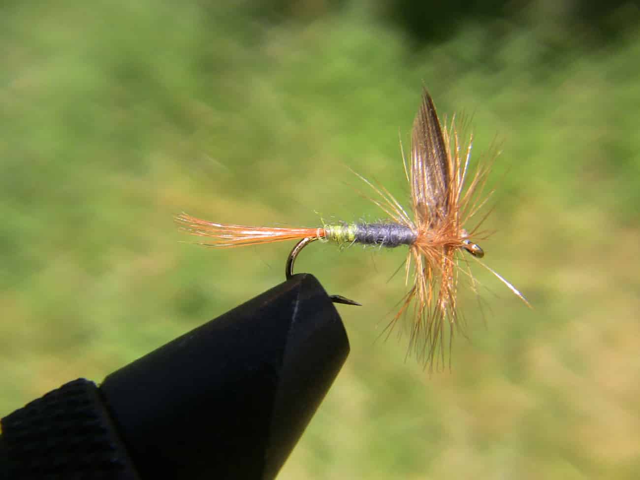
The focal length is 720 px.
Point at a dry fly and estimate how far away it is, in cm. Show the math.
Pixel: (404, 228)
Edge pixels: (202, 243), (484, 218)
Size in pixels = √((484 - 202)² + (243 - 218)²) = 283 px
Physical size ≈ 1.4 cm
Depth = focal length · physical size / size in pixels = 720 · 1.4 / 283 = 3.6 cm
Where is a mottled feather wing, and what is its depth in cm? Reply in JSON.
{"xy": [429, 166], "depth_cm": 3.6}
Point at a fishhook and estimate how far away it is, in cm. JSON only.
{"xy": [290, 269], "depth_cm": 3.2}
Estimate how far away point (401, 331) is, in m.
0.04
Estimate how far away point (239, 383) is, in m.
0.02
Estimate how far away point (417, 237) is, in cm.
3.6
